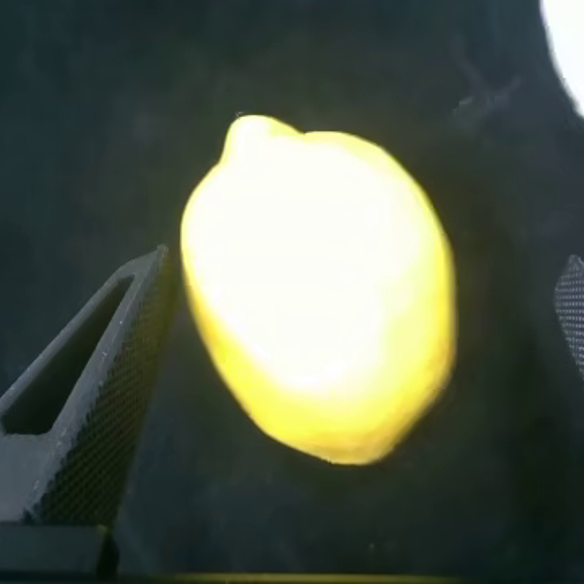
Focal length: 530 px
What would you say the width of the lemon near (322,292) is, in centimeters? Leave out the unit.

5.6

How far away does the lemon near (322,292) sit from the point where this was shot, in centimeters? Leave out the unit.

10.4

